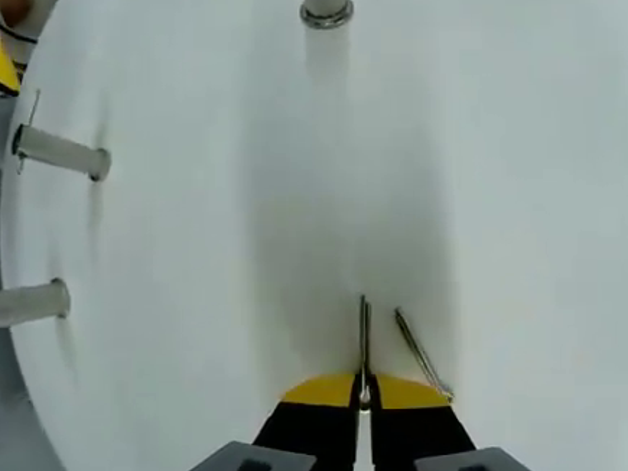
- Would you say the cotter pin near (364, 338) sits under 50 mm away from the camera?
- no
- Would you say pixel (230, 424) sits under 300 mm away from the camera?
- yes
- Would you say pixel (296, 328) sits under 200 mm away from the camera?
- yes
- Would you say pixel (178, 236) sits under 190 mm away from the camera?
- yes
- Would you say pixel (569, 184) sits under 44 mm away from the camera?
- no
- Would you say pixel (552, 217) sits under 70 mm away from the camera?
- no
